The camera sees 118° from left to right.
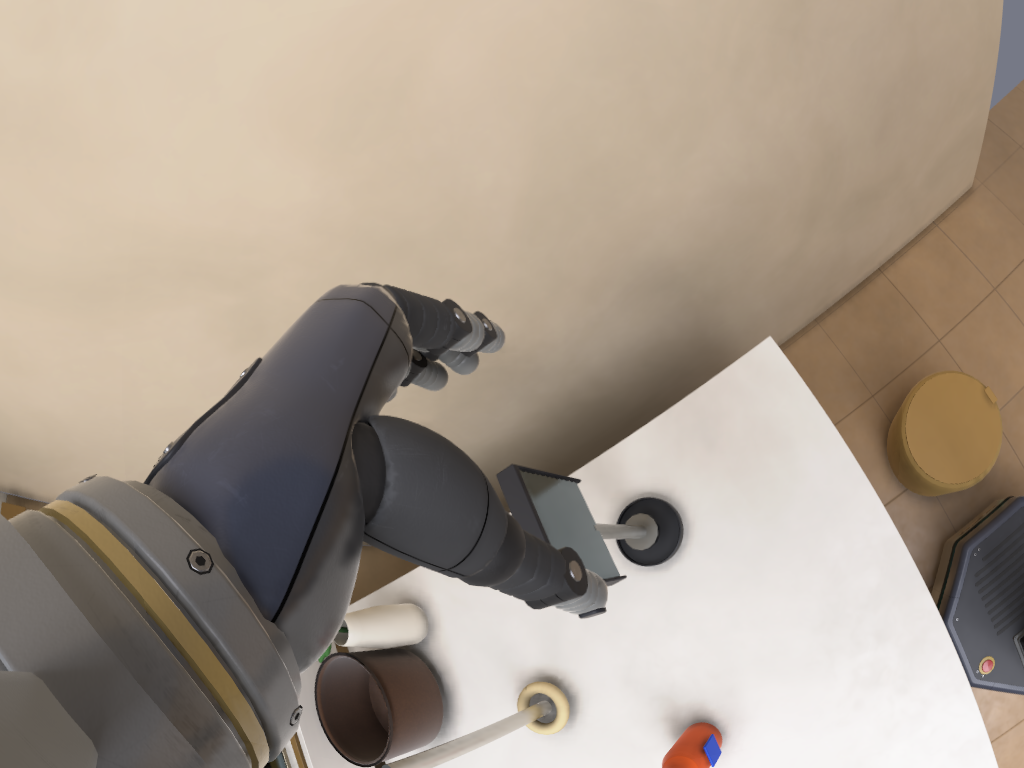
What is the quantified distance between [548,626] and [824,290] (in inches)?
48.09

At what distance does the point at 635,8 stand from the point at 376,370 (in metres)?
0.605

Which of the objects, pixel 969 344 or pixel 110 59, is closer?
pixel 110 59

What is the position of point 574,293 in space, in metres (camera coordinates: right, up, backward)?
(0.113, 0.164, -0.884)

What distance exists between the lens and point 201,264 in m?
0.544

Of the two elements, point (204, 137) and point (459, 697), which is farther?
point (459, 697)

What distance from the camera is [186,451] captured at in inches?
2.85

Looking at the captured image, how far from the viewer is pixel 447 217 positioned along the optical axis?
65.0 cm

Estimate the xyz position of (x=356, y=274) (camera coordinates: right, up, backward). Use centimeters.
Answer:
(-22.0, 15.5, -66.9)

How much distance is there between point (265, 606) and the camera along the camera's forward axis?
6.3 centimetres

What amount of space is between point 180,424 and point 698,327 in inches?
45.17

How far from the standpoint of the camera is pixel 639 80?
562 millimetres

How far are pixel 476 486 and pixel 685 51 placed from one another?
2.238 ft

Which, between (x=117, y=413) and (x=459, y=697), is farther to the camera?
(x=459, y=697)

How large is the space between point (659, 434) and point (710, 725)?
1.572ft

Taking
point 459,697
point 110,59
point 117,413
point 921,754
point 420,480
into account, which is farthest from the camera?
point 459,697

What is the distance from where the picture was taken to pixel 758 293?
1135mm

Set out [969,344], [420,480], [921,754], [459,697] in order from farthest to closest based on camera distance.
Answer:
[969,344]
[459,697]
[921,754]
[420,480]

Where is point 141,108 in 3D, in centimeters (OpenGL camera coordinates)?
(-38.5, 28.6, -35.9)

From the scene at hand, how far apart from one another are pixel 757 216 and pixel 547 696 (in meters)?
0.998

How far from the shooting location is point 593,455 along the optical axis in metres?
1.578

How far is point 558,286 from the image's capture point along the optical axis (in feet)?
2.797

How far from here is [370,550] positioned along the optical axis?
1515 mm
